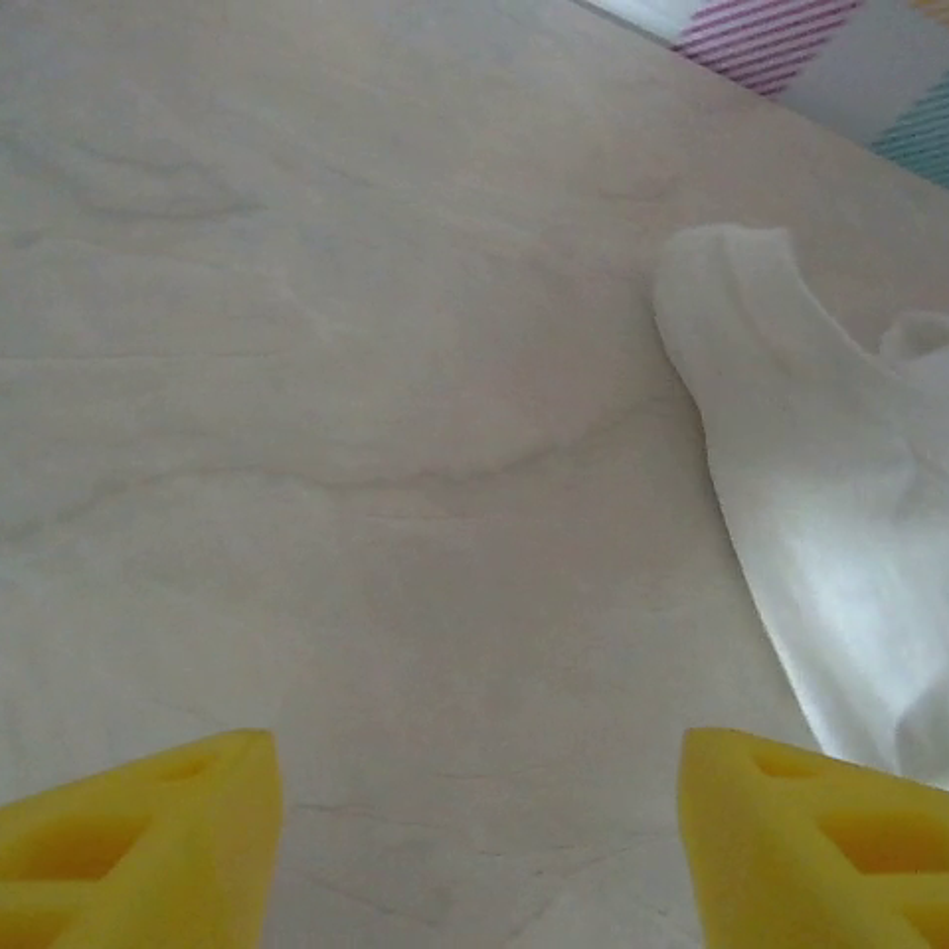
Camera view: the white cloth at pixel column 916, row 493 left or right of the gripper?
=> Right.
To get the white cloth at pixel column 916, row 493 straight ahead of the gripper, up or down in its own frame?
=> Move down.
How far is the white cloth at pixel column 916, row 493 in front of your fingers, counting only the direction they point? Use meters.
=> About 0.22 meters, forward only.
